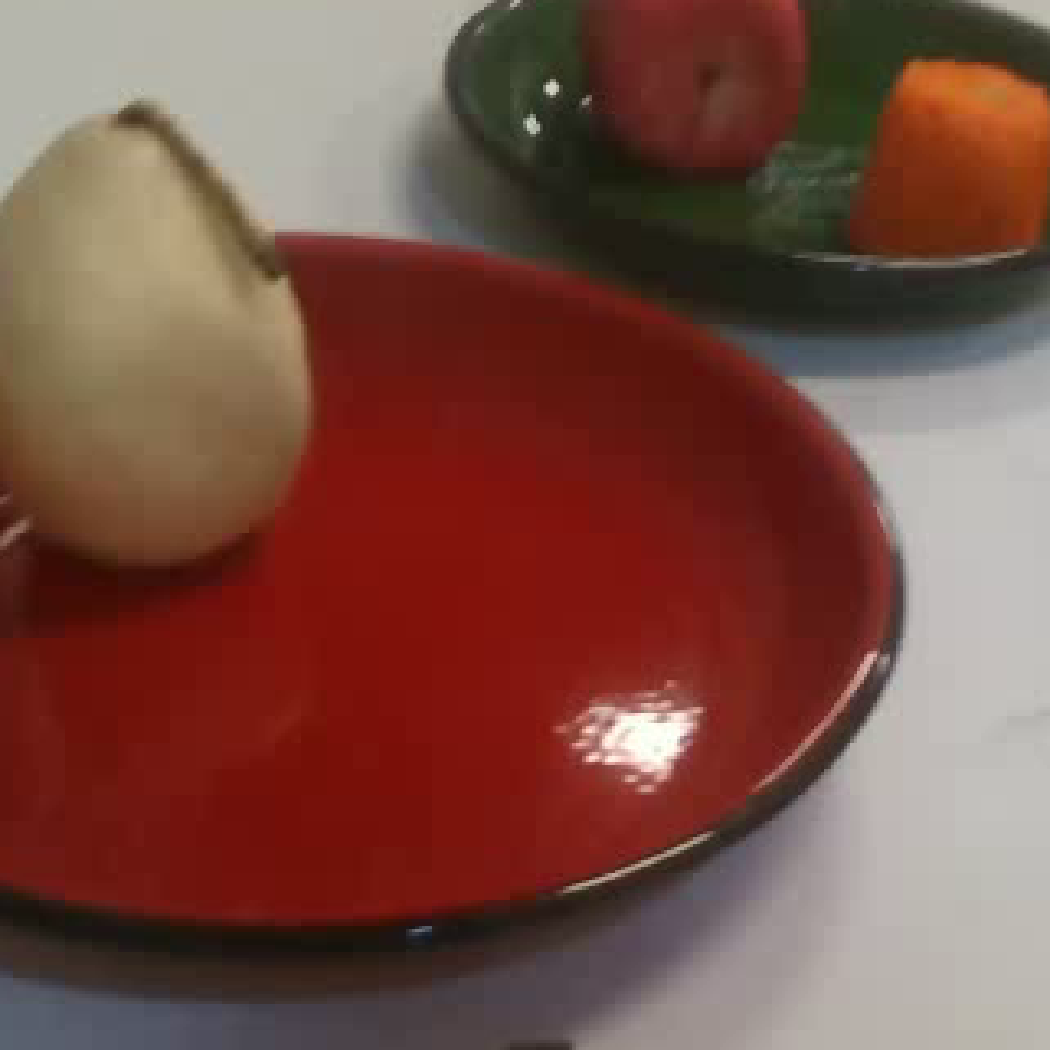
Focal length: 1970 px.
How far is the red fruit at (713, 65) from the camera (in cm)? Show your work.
True size ≈ 6.7 cm
Edge pixels: (590, 65), (806, 65)
Apparent size = 806 - 590 = 216 px
Depth = focal length * true size / apparent size = 1970 * 6.7 / 216 = 61.1 cm
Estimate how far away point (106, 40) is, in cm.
66.0
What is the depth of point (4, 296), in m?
0.391
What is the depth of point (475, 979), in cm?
36.0
